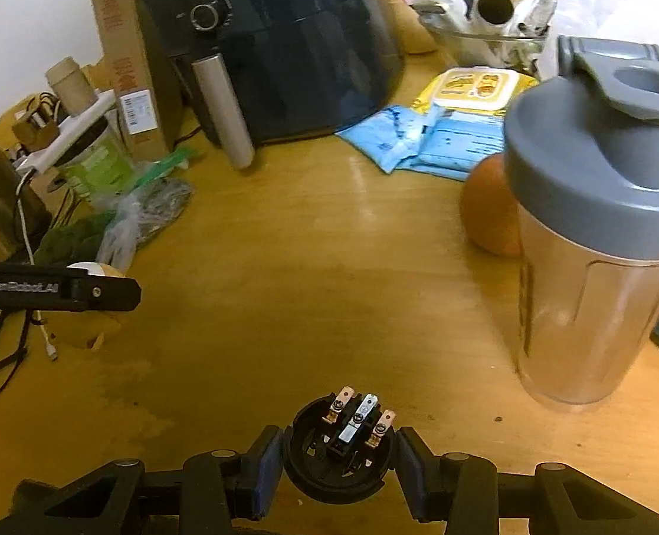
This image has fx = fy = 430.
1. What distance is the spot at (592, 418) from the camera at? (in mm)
224 mm
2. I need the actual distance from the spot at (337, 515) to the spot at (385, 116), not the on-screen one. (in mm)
401 mm
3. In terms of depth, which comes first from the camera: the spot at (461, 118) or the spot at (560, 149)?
the spot at (560, 149)
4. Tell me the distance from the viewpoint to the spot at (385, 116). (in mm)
473 mm
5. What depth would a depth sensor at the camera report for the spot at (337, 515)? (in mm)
233 mm
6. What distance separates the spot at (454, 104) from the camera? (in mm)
431 mm
